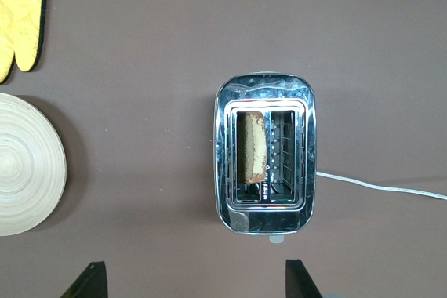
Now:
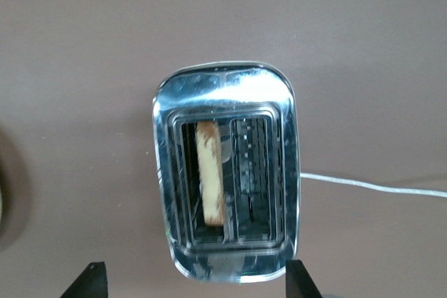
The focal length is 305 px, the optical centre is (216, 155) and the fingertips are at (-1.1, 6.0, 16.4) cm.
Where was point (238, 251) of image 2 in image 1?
[270, 209]
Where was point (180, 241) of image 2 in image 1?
[227, 198]
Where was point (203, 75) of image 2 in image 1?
[255, 79]
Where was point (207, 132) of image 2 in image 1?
[257, 115]
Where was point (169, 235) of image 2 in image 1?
[219, 194]
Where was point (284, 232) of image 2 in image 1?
[304, 196]
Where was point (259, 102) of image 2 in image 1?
[292, 100]
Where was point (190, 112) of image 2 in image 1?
[243, 104]
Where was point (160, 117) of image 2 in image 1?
[221, 105]
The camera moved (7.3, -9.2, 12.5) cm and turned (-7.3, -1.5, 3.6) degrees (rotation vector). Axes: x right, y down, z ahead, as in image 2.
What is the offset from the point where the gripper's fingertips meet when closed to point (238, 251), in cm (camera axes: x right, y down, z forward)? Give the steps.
In image 1: (270, 209)
Lens distortion: small
Without the rotation = (270, 209) rotated by (7.3, 1.5, -3.6) degrees = (280, 166)
Disparity in y = 166 − 251 = -85 px
Pixels from centre = 166 − 155 = 11 px
Depth = (focal length × move down − pixels from centre × move ahead) ÷ disparity = (305 × (-9.2) − 11 × 12.5) ÷ (-85) = (-2806 − 137.5) ÷ (-85) = -2943.5 ÷ (-85) = 34.6 cm
Right of the camera = (x − centre x) × depth ÷ focal length = (238 − 216) × 34.6 ÷ 305 = 2.5 cm
Down from the camera = (y − centre y) × depth ÷ focal length = (251 − 155) × 34.6 ÷ 305 = 10.9 cm
From the fingertips = (right, down, depth) − fingertips = (2.5, 10.9, 34.6) − (-1.1, 6.0, 16.4) = (3.6, 4.9, 18.2) cm
Between the fingers? no
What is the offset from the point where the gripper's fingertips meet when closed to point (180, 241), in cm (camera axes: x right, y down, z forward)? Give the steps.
In image 1: (227, 198)
Lens distortion: small
Without the rotation = (227, 198) rotated by (7.3, 1.5, -3.6) degrees = (236, 158)
Disparity in y = 158 − 241 = -83 px
Pixels from centre = 158 − 155 = 3 px
Depth = (focal length × move down − pixels from centre × move ahead) ÷ disparity = (305 × (-9.2) − 3 × 12.5) ÷ (-83) = (-2806 − 37.5) ÷ (-83) = -2843.5 ÷ (-83) = 34.3 cm
Right of the camera = (x − centre x) × depth ÷ focal length = (180 − 216) × 34.3 ÷ 305 = -4.0 cm
Down from the camera = (y − centre y) × depth ÷ focal length = (241 − 155) × 34.3 ÷ 305 = 9.7 cm
From the fingertips = (right, down, depth) − fingertips = (-4.0, 9.7, 34.3) − (-1.1, 6.0, 16.4) = (-2.9, 3.7, 17.9) cm
Between the fingers? no
